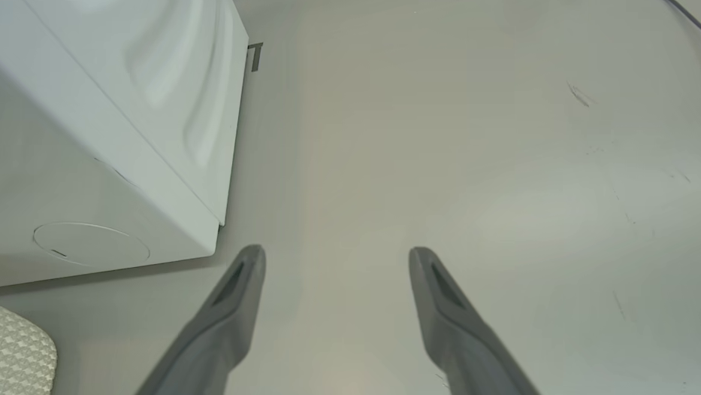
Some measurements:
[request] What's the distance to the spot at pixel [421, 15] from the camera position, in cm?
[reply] 69.3 cm from the camera.
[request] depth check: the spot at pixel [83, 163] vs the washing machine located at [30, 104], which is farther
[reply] The spot at pixel [83, 163], I'd say.
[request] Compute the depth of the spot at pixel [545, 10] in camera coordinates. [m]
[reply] It's roughly 0.637 m from the lens.
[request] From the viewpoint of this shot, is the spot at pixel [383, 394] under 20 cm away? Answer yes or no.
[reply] no
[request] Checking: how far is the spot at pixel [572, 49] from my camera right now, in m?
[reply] It's 0.573 m away.
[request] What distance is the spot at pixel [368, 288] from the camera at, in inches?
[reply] Approximately 15.5 in.
